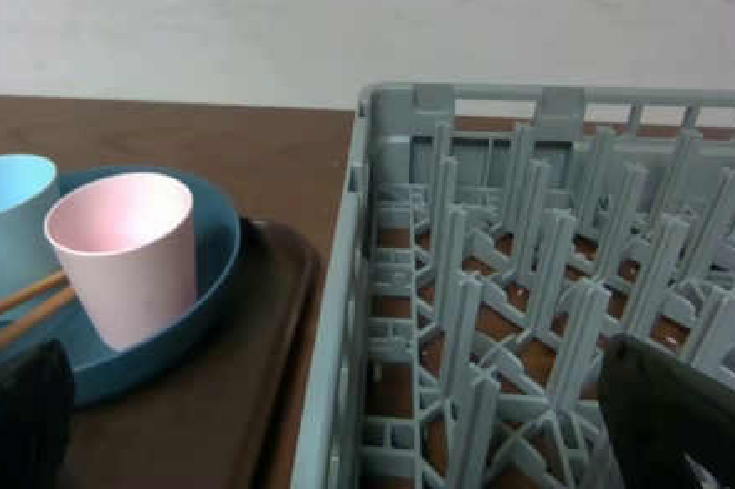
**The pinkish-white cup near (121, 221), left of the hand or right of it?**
left

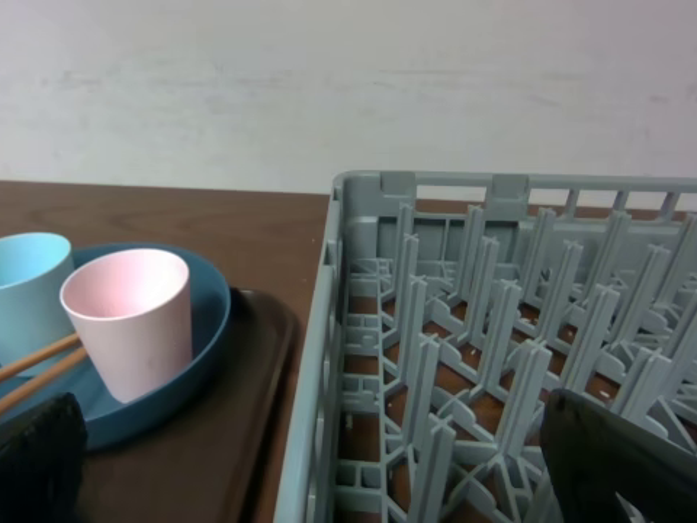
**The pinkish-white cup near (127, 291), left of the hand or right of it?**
left

